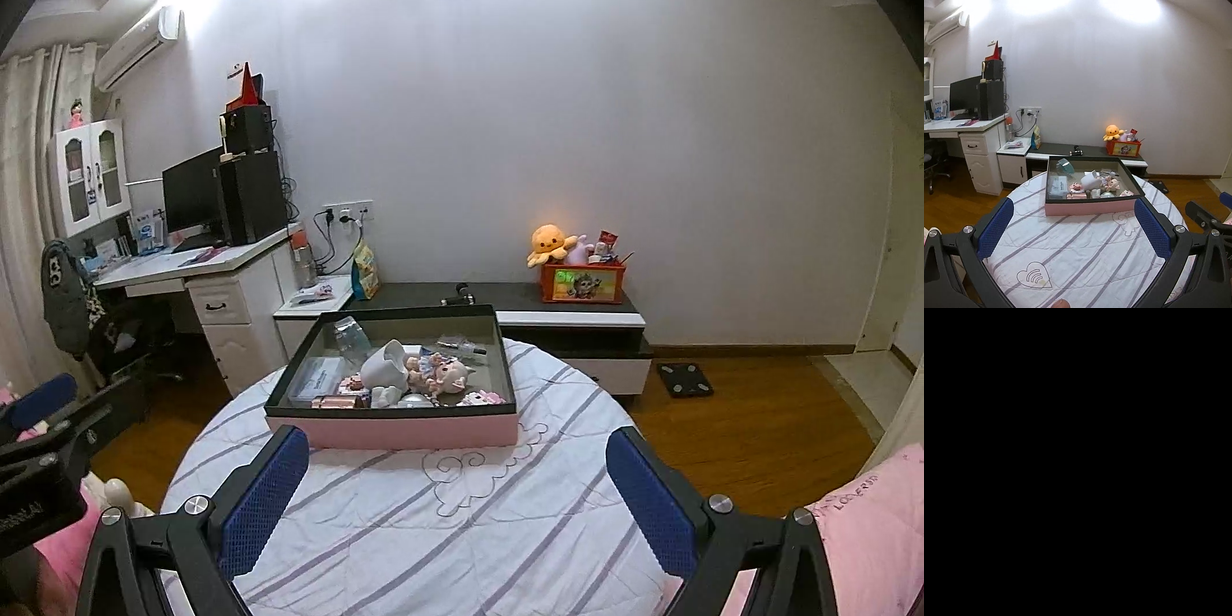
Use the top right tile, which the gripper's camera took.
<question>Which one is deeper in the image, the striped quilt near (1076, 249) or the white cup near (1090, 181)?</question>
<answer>white cup</answer>
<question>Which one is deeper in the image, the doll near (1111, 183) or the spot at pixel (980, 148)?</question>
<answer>spot at pixel (980, 148)</answer>
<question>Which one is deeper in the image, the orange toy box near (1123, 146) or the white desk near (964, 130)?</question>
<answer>orange toy box</answer>
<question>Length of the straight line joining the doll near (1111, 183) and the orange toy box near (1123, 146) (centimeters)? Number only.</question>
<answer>103.7</answer>
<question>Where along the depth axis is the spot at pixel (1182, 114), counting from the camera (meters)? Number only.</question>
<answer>1.470</answer>
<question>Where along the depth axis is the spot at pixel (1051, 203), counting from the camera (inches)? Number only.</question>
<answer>13.4</answer>
